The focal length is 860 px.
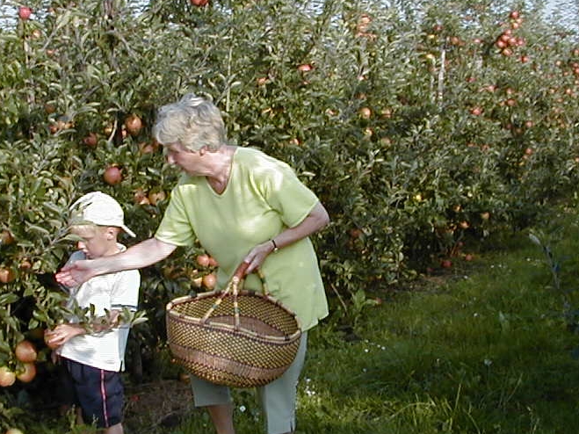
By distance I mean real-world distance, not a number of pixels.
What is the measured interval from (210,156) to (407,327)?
256 centimetres

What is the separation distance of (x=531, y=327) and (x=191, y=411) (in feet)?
6.77

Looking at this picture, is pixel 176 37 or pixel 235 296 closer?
pixel 235 296

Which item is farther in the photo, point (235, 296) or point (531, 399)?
point (531, 399)

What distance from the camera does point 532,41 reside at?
9645 millimetres

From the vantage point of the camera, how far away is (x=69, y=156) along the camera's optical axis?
11.8ft

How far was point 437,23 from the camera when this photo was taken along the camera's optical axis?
7.28m

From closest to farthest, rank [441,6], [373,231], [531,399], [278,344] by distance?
[278,344], [531,399], [373,231], [441,6]

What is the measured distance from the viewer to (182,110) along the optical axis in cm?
296

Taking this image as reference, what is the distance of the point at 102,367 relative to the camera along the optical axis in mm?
3316

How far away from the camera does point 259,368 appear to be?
2.96m

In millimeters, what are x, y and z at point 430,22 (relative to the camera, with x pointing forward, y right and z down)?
(7285, 1181, -1639)

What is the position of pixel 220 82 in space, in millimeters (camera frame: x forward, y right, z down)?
(4351, -348, -684)

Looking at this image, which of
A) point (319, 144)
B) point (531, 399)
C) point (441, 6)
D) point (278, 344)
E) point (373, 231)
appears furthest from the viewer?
point (441, 6)

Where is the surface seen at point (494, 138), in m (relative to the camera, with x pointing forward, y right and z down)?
(7.49, 1.76, -0.68)

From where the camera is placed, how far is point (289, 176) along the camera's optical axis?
307 cm

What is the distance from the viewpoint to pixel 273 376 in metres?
3.00

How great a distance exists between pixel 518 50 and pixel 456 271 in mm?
3022

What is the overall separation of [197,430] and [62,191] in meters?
1.17

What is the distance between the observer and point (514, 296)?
5.72 m

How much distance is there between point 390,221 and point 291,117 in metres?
1.47

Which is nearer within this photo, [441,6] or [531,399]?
[531,399]

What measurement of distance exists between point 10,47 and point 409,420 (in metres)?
2.31
